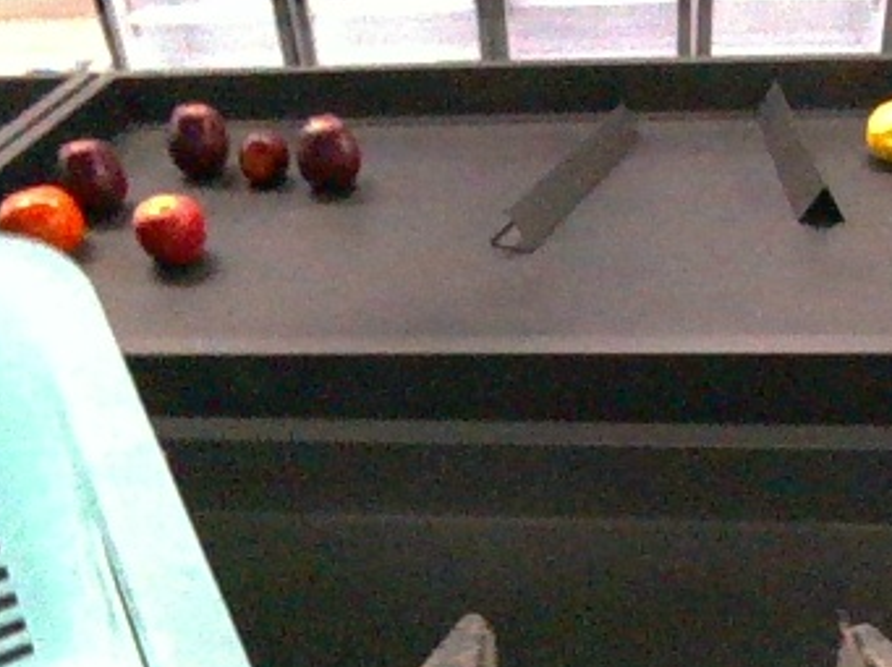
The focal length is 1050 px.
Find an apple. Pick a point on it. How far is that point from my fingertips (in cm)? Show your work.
Where the fingertips would meet: at (658, 659), depth ~ 10.0 cm
Apple: at (171, 228), depth ~ 109.3 cm
Forward = object depth - fingertip depth = 109.3 - 10.0 = 99.3 cm
Right of the fingertips ~ -43.4 cm
Down from the fingertips ~ -23.0 cm
Distance = sqrt(forward**2 + right**2 + down**2) = sqrt(99.3**2 + (-43.4)**2 + (-23.0)**2) = 110.8 cm
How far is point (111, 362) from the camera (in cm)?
27.1
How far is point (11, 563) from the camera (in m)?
0.352
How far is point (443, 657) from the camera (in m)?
0.088
